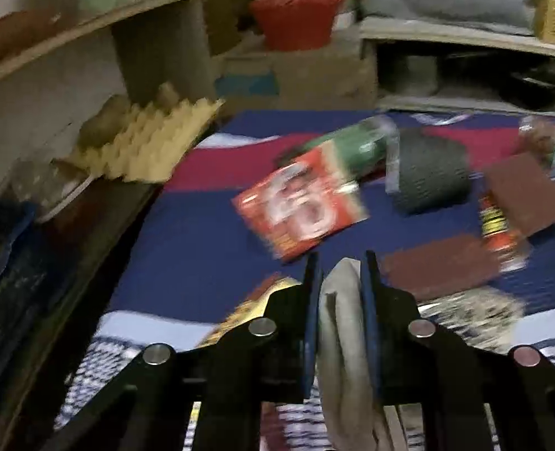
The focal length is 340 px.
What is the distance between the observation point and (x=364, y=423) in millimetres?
88

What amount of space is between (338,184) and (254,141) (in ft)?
0.543

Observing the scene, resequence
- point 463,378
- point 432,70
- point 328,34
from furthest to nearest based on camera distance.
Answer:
1. point 432,70
2. point 328,34
3. point 463,378

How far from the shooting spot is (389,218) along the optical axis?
12.24 inches

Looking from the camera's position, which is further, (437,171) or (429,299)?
(437,171)

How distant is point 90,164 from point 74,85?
198mm

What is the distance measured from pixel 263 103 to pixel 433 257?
1.946 feet

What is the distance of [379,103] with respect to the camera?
82.2cm

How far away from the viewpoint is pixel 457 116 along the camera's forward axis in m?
0.406

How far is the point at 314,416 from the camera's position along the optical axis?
0.630 feet

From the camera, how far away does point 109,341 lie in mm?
248

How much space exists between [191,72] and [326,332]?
745mm

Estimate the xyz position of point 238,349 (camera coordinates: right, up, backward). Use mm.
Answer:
(-9, -27, -71)

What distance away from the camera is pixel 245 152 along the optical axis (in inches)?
16.46

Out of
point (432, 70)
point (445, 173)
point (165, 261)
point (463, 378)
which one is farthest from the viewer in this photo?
point (432, 70)

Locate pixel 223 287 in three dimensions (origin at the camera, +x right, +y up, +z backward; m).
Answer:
(-0.046, -0.052, -0.281)

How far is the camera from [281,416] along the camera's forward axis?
0.196 meters

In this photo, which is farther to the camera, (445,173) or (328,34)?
(328,34)

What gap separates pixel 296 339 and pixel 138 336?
0.217 m

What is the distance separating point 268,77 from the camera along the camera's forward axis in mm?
700

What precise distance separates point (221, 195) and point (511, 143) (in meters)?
0.362

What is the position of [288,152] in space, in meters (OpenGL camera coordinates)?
(0.010, 0.070, -0.326)

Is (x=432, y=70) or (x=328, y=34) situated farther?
(x=432, y=70)
